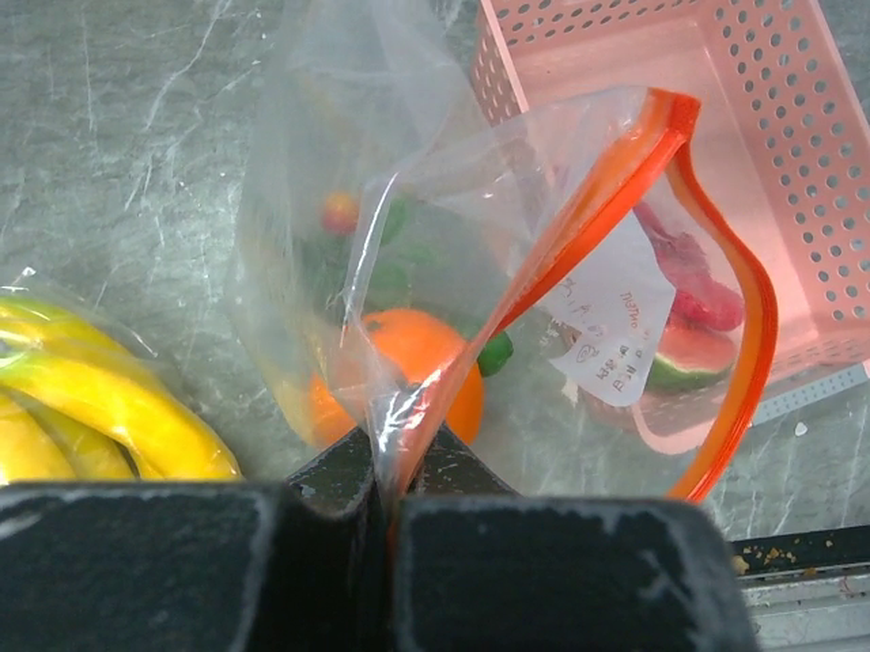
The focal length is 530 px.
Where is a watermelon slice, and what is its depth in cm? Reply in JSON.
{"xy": [696, 356], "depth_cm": 34.2}
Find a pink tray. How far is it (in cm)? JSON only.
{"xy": [780, 148], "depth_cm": 37.8}
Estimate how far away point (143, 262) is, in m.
0.340
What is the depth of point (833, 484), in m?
0.382
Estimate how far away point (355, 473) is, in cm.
8.5
